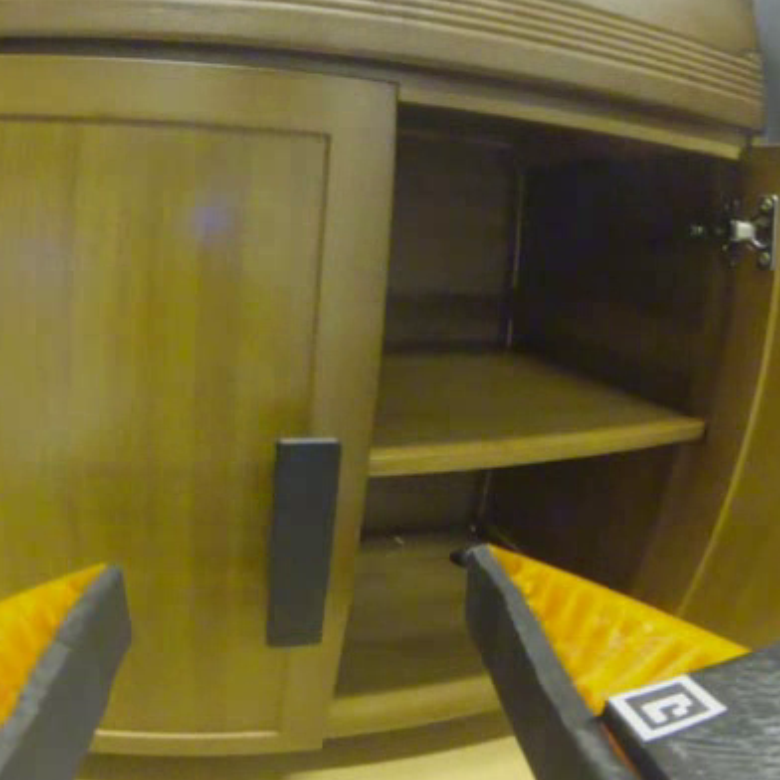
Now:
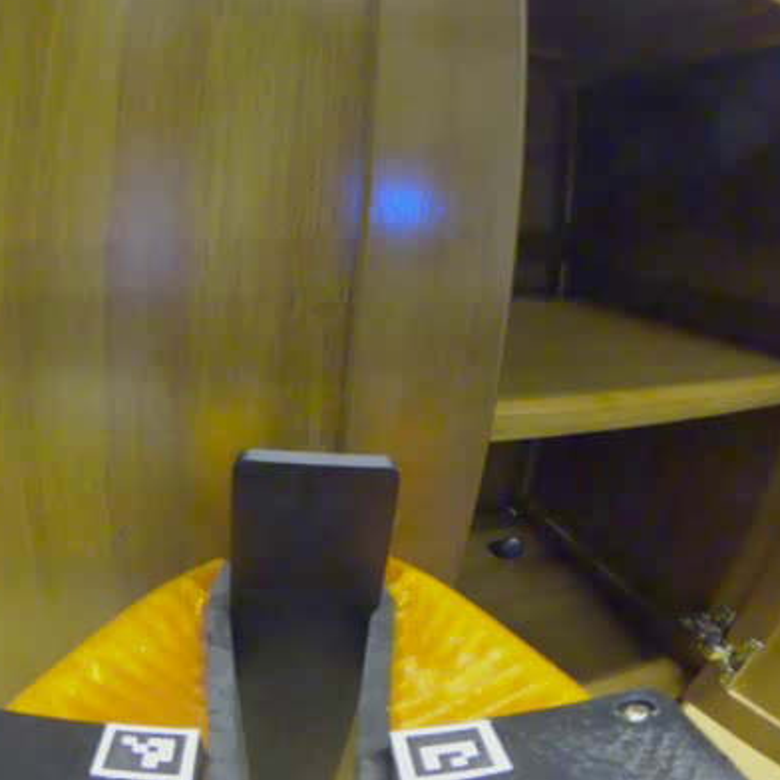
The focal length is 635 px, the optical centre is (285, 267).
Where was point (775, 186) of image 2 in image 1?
[667, 270]
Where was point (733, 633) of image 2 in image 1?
hidden
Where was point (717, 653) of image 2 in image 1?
hidden
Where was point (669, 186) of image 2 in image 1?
[591, 262]
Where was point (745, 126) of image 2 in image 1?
[648, 219]
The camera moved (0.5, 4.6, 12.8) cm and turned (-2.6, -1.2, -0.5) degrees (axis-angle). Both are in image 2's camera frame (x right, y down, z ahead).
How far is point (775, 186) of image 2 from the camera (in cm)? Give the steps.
In image 1: (667, 270)
Lens distortion: too large to triangulate
Depth: about 32.0 cm
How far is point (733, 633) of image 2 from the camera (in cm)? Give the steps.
In image 1: hidden, so can't triangulate
Depth: about 28.6 cm
